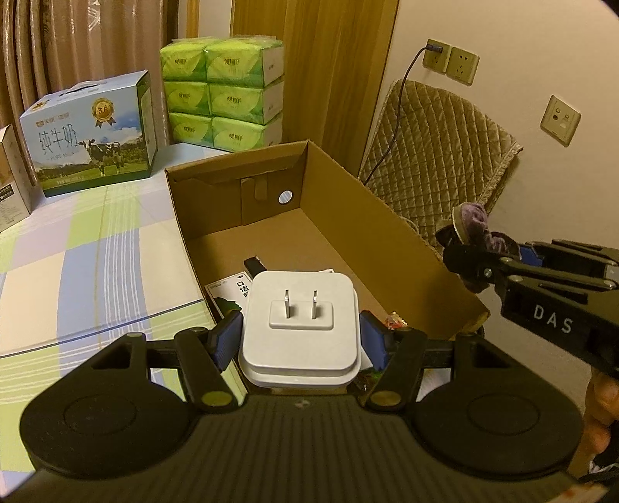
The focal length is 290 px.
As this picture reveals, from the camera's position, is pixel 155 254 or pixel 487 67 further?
pixel 487 67

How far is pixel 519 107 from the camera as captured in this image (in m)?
0.467

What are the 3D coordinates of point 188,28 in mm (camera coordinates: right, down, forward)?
(-383, -731, 709)

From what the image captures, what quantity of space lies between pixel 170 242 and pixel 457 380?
1.390ft

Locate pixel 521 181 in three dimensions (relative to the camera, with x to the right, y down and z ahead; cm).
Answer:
(52.8, -15.5, 53.3)

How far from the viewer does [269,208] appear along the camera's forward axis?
0.451 metres

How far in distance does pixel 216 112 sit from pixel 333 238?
367 mm

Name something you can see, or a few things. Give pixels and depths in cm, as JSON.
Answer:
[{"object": "quilted chair", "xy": [437, 158], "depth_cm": 66.5}, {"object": "white power adapter", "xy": [300, 321], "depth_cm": 12.7}, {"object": "milk carton box", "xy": [91, 133], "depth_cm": 39.8}, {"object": "open cardboard box", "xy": [387, 216], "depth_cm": 31.0}, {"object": "scrunchie", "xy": [474, 218], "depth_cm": 15.9}]

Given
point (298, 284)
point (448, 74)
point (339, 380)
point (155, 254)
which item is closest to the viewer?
point (339, 380)

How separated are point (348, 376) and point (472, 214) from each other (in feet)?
0.410

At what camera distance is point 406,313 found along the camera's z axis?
325 mm

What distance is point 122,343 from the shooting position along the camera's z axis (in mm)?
79

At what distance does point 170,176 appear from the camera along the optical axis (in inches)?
12.68

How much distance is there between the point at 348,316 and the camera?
0.131m

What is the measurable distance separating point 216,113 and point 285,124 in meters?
0.245

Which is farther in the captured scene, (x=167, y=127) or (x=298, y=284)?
(x=167, y=127)

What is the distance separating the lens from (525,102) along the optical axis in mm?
447

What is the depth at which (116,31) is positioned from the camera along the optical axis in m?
0.797
